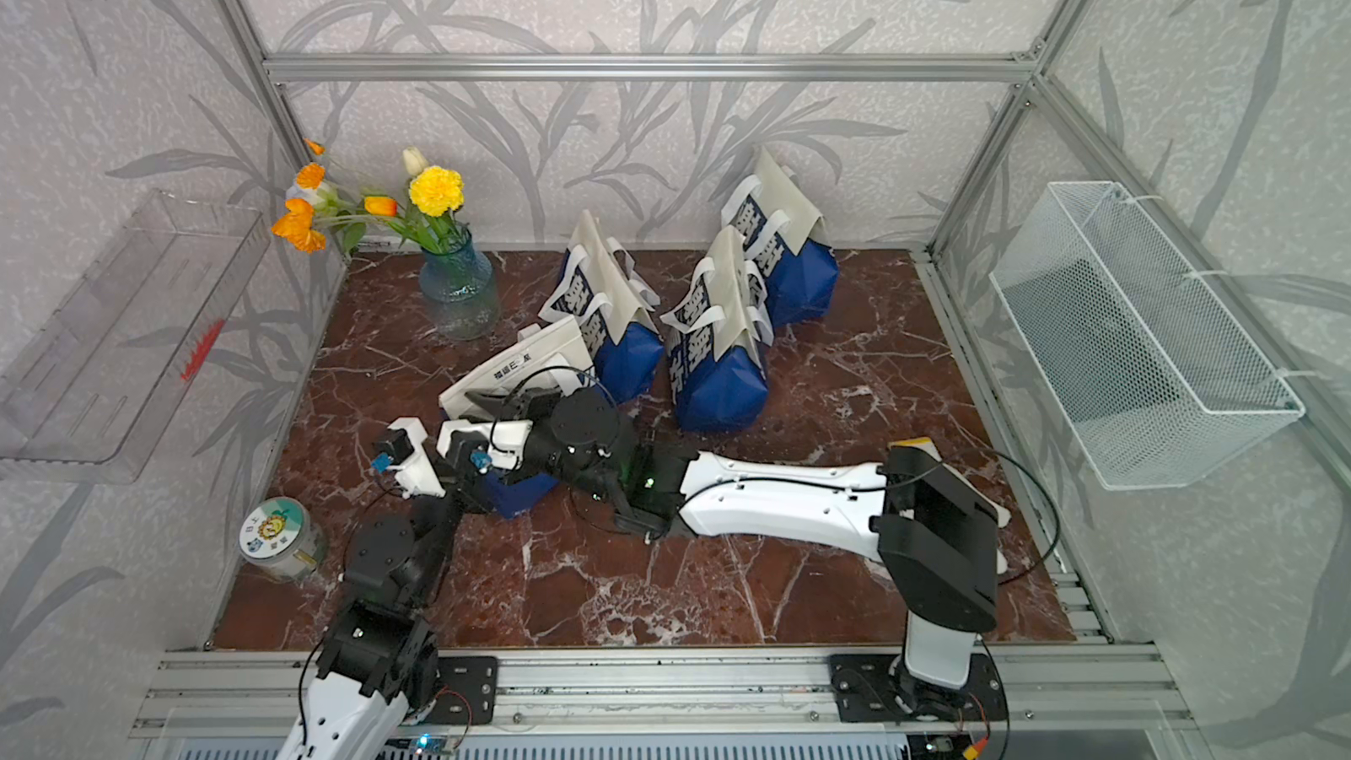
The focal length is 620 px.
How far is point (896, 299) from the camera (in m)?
1.153
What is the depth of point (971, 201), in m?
1.139
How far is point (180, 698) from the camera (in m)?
0.761
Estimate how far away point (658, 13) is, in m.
0.924
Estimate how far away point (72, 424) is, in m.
0.619
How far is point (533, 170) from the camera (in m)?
1.140
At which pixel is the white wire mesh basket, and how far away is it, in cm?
(1170, 411), 61.6 cm
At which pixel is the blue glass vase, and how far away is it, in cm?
(459, 294), 101.0 cm
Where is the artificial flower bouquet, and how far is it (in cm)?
(314, 206), 92.9 cm
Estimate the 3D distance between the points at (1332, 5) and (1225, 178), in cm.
17.7
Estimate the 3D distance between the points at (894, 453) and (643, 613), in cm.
46.6
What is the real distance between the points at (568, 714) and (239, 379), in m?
0.669
